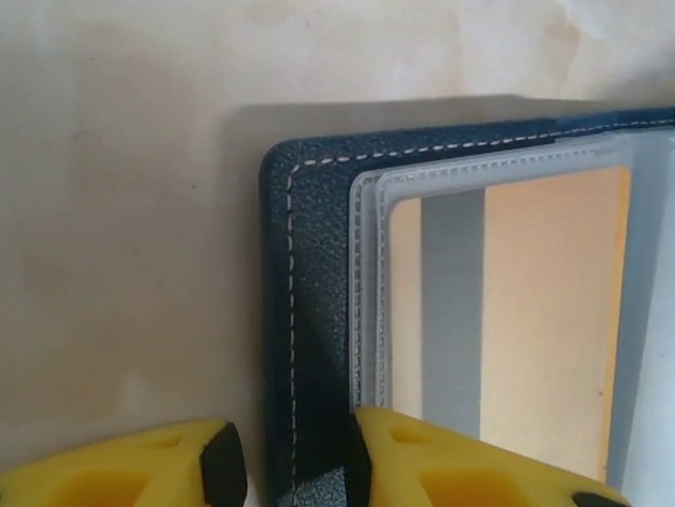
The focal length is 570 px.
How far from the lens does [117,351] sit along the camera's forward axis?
0.258ft

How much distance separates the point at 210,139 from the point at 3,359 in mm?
40

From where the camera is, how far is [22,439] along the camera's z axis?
0.243 feet

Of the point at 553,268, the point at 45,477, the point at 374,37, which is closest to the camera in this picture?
the point at 45,477

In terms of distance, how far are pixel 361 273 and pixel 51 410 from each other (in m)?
0.05

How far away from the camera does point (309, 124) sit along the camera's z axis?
0.284 feet

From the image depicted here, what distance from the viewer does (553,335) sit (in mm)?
119

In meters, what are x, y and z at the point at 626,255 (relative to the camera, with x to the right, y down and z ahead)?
(0.062, 0.000, 0.129)

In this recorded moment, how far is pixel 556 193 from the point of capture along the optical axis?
112 millimetres

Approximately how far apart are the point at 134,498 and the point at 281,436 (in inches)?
0.99

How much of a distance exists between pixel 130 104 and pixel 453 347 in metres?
0.07

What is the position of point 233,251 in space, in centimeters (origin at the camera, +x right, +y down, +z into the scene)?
(-1.6, 0.0, 8.5)

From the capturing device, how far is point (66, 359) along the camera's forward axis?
75mm

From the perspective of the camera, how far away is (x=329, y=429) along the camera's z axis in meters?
0.09

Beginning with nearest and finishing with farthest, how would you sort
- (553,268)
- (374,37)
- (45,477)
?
(45,477)
(374,37)
(553,268)

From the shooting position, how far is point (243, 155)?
0.08 m

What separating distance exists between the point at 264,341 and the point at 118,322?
0.074 feet

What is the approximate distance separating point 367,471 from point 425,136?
0.05 m

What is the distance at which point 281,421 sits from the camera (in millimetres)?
88

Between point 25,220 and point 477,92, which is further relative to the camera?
point 477,92

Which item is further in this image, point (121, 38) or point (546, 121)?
point (546, 121)

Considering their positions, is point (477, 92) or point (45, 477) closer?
point (45, 477)

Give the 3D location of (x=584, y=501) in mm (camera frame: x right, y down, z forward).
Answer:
(27, 27, 66)
